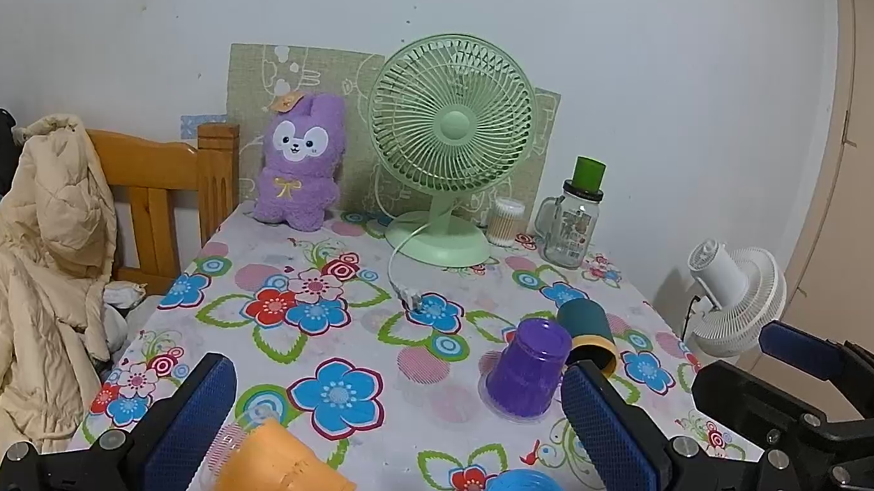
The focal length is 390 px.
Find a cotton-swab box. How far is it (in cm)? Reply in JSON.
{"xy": [507, 222], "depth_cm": 67.0}
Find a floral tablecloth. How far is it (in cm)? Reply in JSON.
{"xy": [328, 297], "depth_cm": 46.6}
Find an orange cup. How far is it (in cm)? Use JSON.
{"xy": [285, 490], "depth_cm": 18.6}
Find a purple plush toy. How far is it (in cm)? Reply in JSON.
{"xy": [302, 163], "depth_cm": 58.4}
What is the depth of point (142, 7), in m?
0.517
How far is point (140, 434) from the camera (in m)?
0.065
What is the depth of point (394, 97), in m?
0.464
